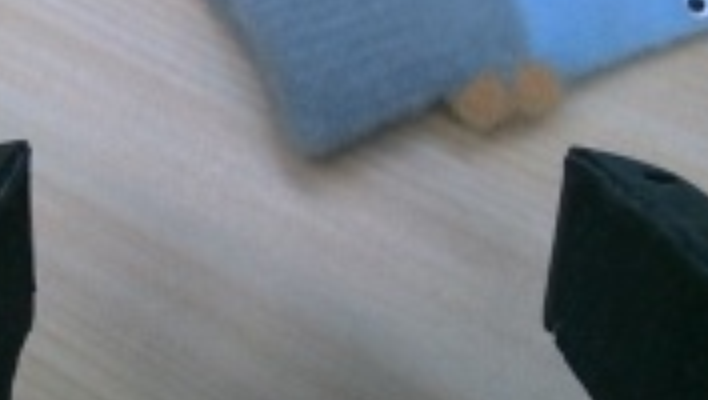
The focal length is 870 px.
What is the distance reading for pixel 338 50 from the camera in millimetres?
147

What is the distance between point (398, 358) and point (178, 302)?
0.036m

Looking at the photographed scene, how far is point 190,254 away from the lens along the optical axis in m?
0.145

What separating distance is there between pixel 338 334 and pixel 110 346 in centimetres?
3.6

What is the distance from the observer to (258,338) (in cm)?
14.0

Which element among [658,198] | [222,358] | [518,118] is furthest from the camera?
[518,118]

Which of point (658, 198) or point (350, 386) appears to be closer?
point (658, 198)

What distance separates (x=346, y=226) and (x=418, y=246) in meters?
0.012

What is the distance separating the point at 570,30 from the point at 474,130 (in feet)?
0.079

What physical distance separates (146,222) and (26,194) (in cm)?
5.4

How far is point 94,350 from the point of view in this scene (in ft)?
0.448

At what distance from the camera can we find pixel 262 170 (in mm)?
152

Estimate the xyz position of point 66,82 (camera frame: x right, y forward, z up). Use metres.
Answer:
(-0.054, 0.157, 0.022)

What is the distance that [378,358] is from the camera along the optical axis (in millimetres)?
140

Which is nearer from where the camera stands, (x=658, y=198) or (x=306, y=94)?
(x=658, y=198)

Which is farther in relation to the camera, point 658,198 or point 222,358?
point 222,358

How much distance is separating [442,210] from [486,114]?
18 millimetres

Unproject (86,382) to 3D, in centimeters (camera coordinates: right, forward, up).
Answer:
(-4.2, 13.4, -2.9)

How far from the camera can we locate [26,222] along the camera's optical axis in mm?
92

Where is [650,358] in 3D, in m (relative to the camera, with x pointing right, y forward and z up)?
(0.026, 0.085, -0.014)

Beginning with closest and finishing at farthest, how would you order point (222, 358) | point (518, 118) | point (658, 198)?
point (658, 198) → point (222, 358) → point (518, 118)

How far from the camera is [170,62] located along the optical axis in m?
0.161

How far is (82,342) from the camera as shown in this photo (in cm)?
13.7
